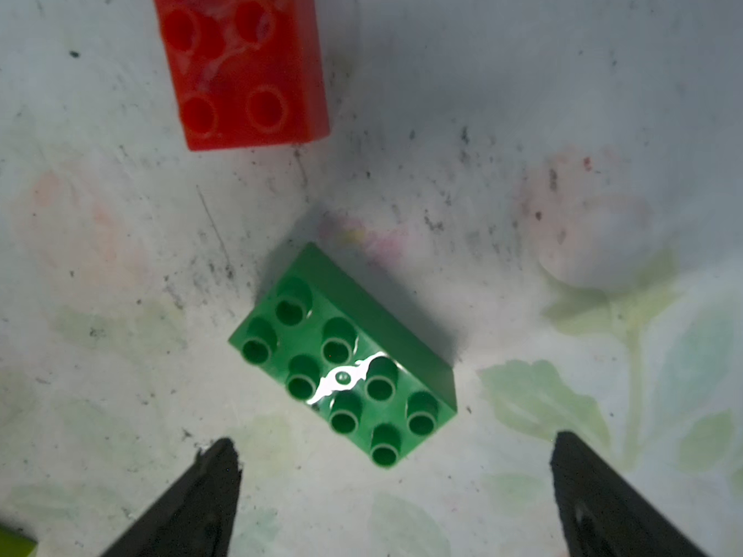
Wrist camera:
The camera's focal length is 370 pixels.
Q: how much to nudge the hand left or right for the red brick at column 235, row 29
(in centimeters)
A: 3.3 cm left
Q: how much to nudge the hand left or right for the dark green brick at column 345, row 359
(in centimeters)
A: 1.2 cm left
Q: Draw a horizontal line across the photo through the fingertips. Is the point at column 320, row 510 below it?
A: Yes
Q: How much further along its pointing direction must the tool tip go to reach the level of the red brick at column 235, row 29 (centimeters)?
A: Roughly 2.7 cm
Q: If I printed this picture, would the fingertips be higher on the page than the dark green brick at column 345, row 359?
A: No
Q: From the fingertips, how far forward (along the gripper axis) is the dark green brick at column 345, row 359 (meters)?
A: Roughly 0.014 m
